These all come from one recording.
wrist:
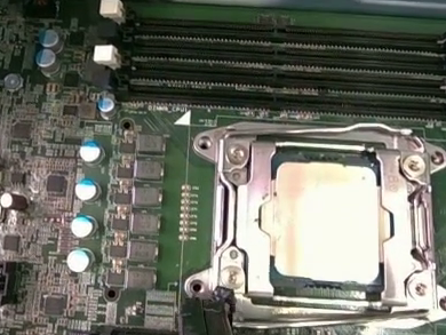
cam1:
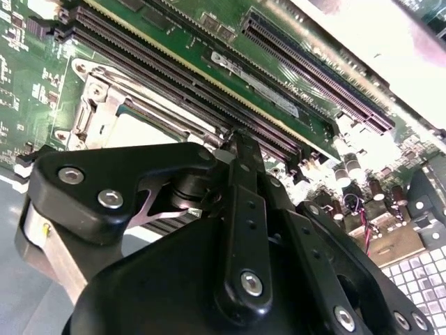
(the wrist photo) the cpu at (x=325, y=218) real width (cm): 4.5
